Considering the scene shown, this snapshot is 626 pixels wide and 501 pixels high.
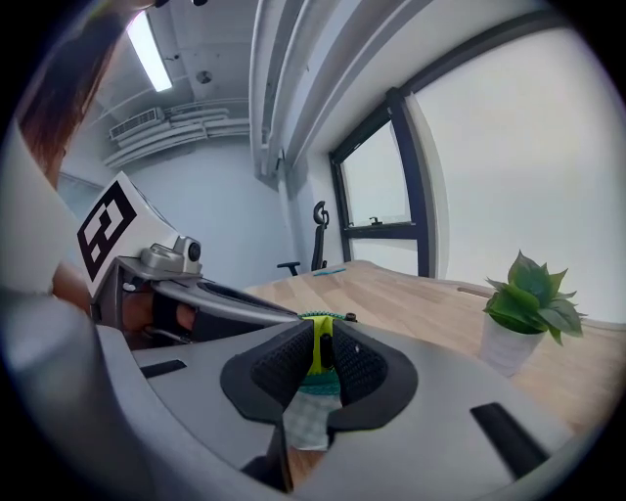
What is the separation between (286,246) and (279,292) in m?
1.71

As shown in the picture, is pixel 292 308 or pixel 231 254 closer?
pixel 292 308

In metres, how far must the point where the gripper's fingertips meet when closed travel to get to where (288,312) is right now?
0.02

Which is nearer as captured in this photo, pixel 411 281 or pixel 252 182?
pixel 411 281

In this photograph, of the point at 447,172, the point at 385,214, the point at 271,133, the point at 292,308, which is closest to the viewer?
the point at 292,308

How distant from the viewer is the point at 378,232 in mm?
1130

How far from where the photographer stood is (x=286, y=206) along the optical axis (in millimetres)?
1957

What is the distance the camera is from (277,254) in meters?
2.26

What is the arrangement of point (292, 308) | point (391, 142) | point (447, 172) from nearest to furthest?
1. point (292, 308)
2. point (447, 172)
3. point (391, 142)

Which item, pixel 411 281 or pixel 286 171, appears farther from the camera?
pixel 286 171

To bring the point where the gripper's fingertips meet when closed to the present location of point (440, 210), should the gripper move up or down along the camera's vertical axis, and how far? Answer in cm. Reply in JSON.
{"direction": "up", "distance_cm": 26.0}

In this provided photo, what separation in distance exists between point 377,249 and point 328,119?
109.4 cm

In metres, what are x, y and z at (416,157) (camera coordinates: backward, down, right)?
(-0.633, -0.488, 0.513)

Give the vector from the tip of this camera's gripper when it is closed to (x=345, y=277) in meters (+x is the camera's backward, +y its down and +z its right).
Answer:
(-0.565, 0.081, 0.126)

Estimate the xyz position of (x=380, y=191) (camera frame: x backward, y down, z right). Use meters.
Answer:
(-1.046, -0.438, 0.466)

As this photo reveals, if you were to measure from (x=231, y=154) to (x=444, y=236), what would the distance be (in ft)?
9.30

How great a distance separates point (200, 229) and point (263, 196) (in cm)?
110.1

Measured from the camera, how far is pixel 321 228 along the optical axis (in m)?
1.10

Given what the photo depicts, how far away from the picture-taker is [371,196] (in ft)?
3.79

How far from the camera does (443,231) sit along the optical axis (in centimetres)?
67.8

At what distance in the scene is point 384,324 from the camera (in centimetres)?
30.8

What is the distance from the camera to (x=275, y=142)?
4.443 ft

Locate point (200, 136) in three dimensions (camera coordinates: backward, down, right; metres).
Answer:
(-1.562, -1.718, -1.841)

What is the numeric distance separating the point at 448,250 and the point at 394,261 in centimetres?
40.2

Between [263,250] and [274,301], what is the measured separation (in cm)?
181.0

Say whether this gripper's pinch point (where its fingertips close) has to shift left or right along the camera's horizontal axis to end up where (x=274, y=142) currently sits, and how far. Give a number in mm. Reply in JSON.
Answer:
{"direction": "left", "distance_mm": 482}

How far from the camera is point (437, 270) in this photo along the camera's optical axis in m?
0.73
